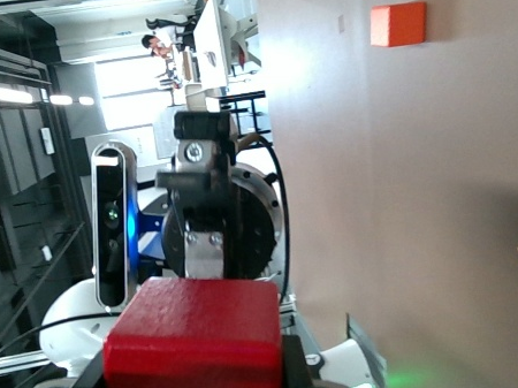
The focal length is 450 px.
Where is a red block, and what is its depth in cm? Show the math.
Position in the image: (191, 352)
Edges: (105, 374), (280, 374)
Span in pixels = 280 - 105 = 175 px
Actual span ≈ 5.0 cm
Distance from the camera = focal length · actual span / span in pixels = 450 · 5.0 / 175 = 12.9 cm
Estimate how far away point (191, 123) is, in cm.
26.2
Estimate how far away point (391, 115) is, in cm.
65.4
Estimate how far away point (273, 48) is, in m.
1.25
